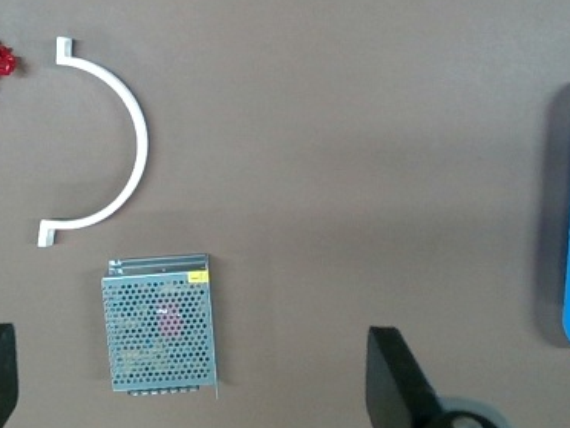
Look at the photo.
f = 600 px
Would a coin placed midway between the perforated metal power supply at (157, 296) and the white curved bracket at (65, 43) be on the right of the white curved bracket at (65, 43) in the photo? Return JSON.
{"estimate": "yes"}
If the white curved bracket at (65, 43) shifted slightly left in the frame, would the horizontal distance between the white curved bracket at (65, 43) and the perforated metal power supply at (157, 296) shrink? Return JSON.
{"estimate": "no"}
Which is nearer to bumping into the top border of the picture: the perforated metal power supply at (157, 296) or the white curved bracket at (65, 43)? Return JSON.
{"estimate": "the white curved bracket"}
